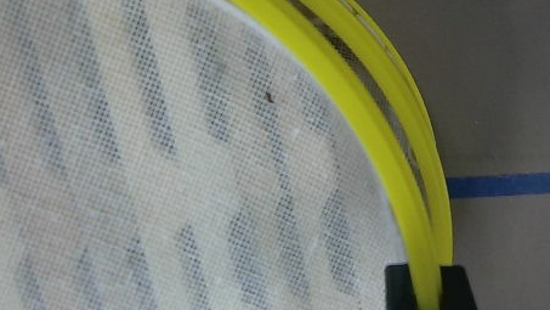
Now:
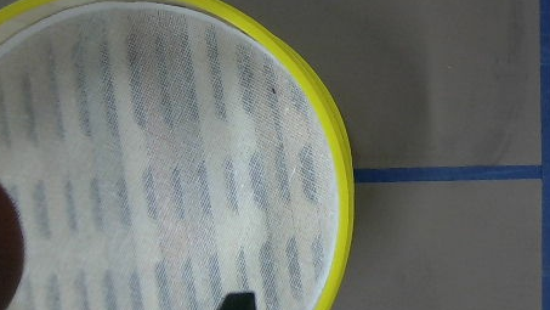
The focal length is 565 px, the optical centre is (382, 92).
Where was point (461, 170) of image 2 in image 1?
out of view
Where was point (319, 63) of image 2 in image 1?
[402, 14]
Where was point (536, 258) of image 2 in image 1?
out of view
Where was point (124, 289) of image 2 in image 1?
out of view
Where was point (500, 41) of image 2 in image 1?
out of view
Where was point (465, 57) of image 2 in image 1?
out of view
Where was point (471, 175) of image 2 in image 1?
out of view
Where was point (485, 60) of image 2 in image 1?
out of view
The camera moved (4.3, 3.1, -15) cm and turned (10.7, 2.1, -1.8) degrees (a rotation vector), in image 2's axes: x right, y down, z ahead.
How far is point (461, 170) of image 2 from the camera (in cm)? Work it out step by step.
Same point in image 1: out of view, so can't triangulate
Depth ≈ 39.6 cm
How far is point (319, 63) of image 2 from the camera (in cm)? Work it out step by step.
Same point in image 1: (402, 14)
Lens distortion: small
Corrected for the turn = (402, 14) rotated by (-10.7, -2.1, 1.8) degrees = (382, 120)
Disparity in x = 382 - 319 = 63 px
Pixels from centre = 382 - 382 = 0 px
Depth = (focal length * move right - pixels from centre * move ahead) / disparity = (565 * 4.3 - 0 * (-15)) / 63 = (2429.5 - 0) / 63 = 2429.5 / 63 = 38.6 cm
